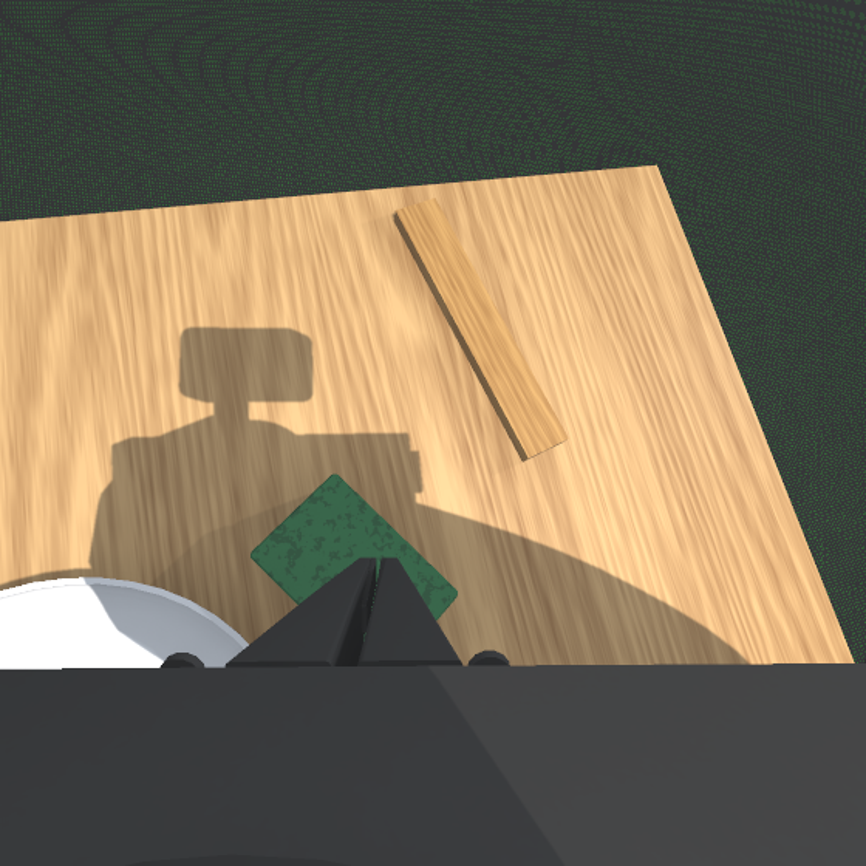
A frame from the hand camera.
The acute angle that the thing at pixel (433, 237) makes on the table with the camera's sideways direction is 63°.
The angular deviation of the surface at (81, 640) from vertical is 90°.
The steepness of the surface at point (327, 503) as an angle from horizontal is 0°.
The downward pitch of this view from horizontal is 72°.
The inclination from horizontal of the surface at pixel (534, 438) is 0°.
